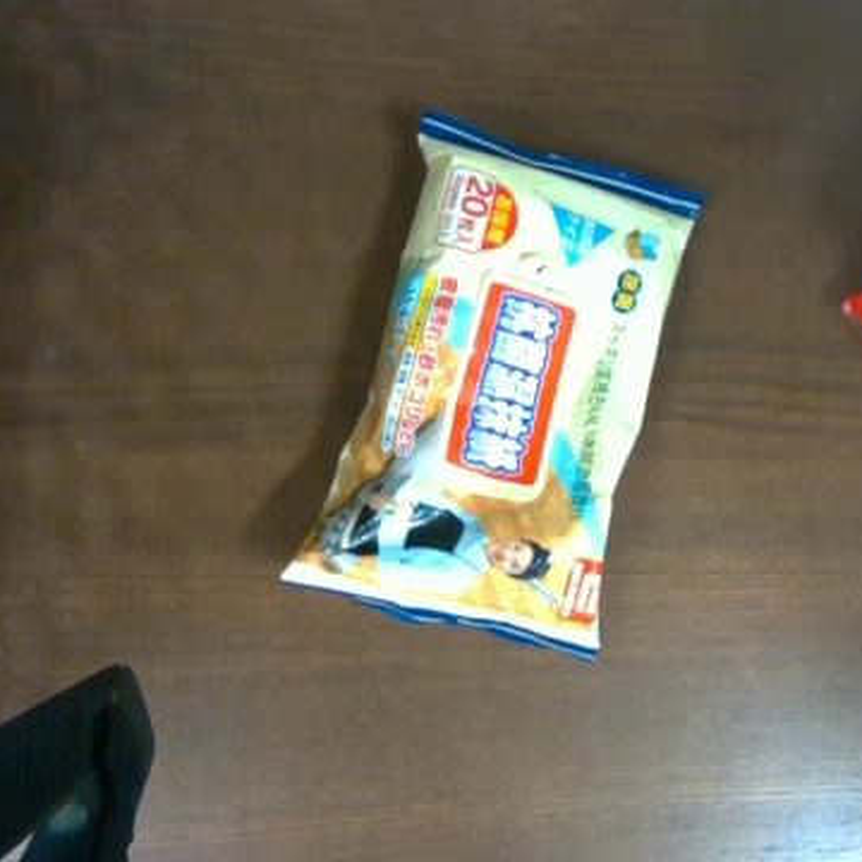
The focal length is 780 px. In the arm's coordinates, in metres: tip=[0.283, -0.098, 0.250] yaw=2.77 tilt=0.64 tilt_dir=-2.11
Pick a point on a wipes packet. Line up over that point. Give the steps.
Wipes packet: pixel (456, 539)
Spot straight below the gripper: (460, 608)
Gap right in the picture ≈ -0.002 m
Gap up in the picture ≈ 0.028 m
Picture right, in the arm's axes = (cos(yaw), sin(yaw)) = (cos(2.77), sin(2.77)) = (-0.932, 0.363)
Picture up, in the arm's axes = (-sin(yaw), cos(yaw)) = (-0.363, -0.932)
Move = gap right × picture right + gap up × picture up = -0.002 × (-0.932, 0.363) + 0.028 × (-0.363, -0.932) = (-0.008, -0.027) m
Target = tip + move = (0.283, -0.098) + (-0.008, -0.027) = (0.275, -0.125) m
Length of the move = √((-0.008)² + (-0.027)²) = 0.028 m
Lined up before moving (within 0.02 m)? 0.028 ≥ 0.02, so no
